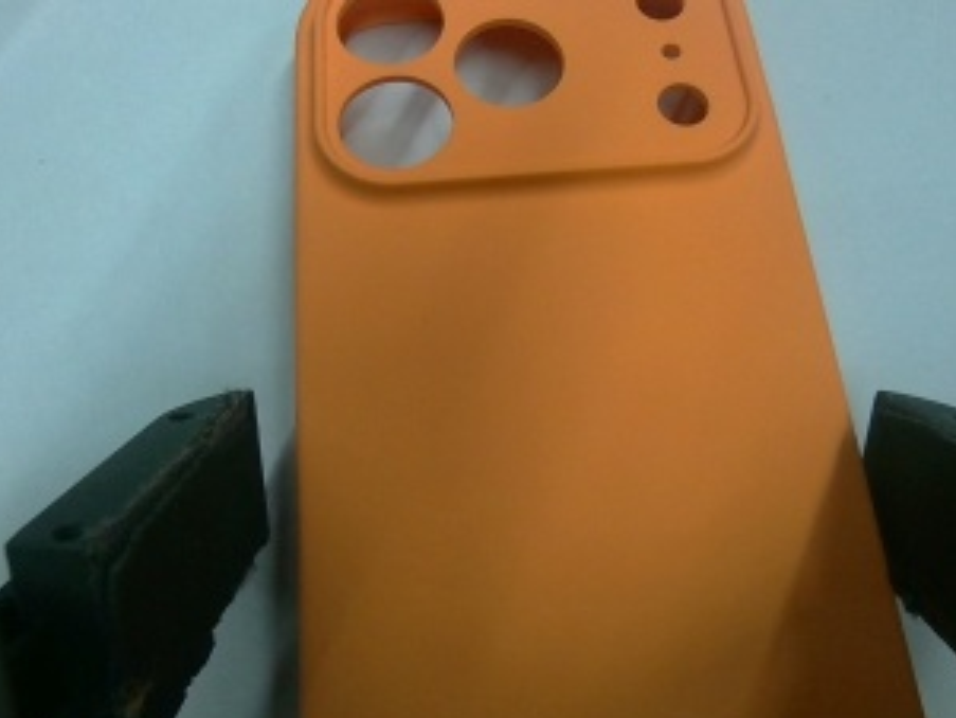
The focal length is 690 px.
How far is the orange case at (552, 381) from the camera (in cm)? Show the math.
Real span ≈ 6.6 cm
Endpoints: (300, 381), (840, 381)
Span in the image = 840 - 300 = 540 px
Depth = focal length · real span / span in the image = 690 · 6.6 / 540 = 8.4 cm
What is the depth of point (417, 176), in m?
0.090
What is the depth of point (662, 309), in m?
0.087
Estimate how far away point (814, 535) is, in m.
0.080
